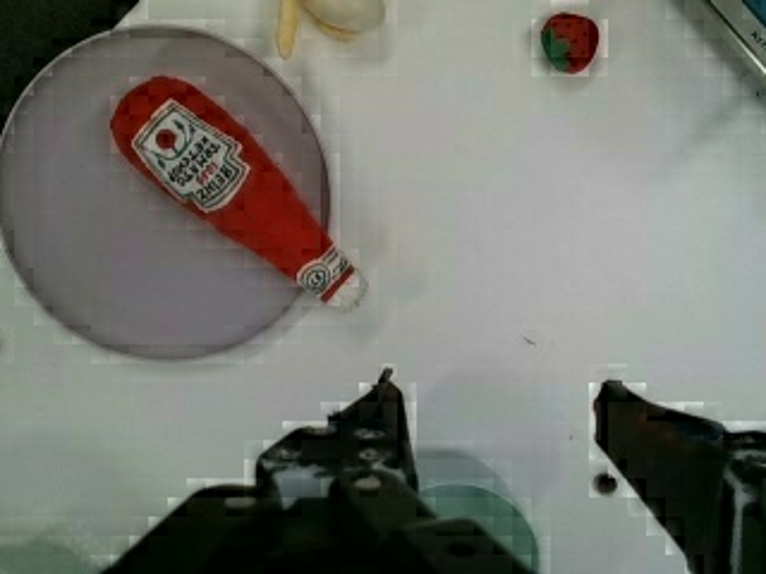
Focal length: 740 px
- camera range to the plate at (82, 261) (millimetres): 522
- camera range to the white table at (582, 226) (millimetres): 556
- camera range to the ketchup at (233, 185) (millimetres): 499
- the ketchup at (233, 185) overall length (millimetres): 201
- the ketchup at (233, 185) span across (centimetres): 5.9
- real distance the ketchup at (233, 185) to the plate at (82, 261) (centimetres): 12.3
